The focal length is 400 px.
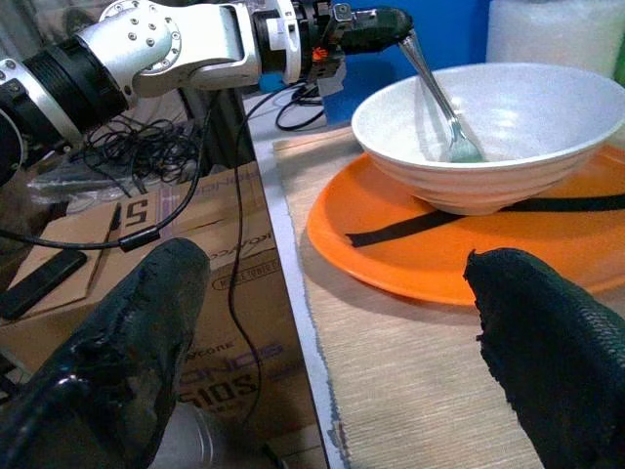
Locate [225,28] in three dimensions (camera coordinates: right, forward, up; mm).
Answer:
(-63, 286, 146)

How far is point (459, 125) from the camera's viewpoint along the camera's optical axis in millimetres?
299

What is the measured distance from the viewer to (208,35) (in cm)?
28.3

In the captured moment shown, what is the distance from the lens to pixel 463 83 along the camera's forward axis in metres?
0.299

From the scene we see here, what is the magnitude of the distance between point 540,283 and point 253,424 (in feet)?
2.730

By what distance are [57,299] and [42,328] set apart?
48mm

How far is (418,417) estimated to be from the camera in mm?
170

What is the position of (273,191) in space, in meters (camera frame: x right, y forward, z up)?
(-0.035, 0.367, 0.036)

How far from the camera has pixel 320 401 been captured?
0.187m

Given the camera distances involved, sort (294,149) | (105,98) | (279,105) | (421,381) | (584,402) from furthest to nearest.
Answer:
(279,105), (294,149), (105,98), (421,381), (584,402)

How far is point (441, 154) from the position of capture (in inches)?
11.65

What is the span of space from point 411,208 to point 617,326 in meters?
0.226

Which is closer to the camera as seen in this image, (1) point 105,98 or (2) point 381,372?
(2) point 381,372

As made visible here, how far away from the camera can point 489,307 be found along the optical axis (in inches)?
3.56

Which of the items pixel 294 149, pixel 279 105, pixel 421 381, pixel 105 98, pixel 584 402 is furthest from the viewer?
pixel 279 105

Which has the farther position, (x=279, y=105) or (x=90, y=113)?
(x=279, y=105)

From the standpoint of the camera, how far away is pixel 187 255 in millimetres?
90

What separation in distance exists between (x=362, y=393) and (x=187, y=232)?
0.614m

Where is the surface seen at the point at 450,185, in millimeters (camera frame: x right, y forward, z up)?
(77, 219, 25)

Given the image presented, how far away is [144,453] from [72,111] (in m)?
0.266

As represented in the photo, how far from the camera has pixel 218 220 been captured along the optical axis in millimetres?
740

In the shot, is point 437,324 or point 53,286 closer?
point 437,324
